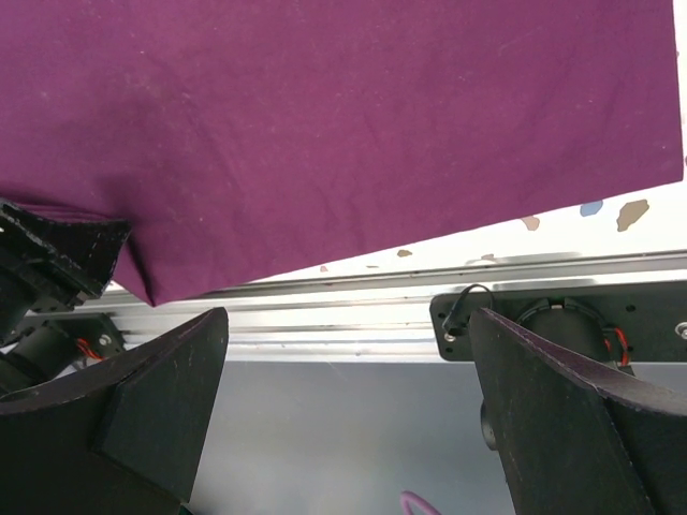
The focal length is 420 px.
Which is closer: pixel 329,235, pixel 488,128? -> Pixel 488,128.
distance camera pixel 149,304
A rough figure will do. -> 47 centimeters.
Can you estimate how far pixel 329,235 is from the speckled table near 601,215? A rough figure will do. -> 21 centimeters.
